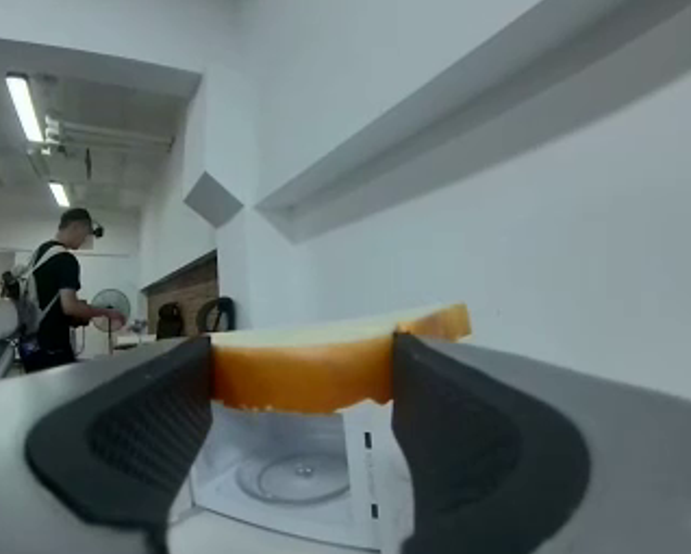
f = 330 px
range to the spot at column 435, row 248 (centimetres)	76.4
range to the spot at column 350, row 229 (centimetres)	99.1
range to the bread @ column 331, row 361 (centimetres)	10.1
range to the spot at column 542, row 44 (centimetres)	44.4
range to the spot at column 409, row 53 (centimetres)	54.6
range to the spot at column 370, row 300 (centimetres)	95.5
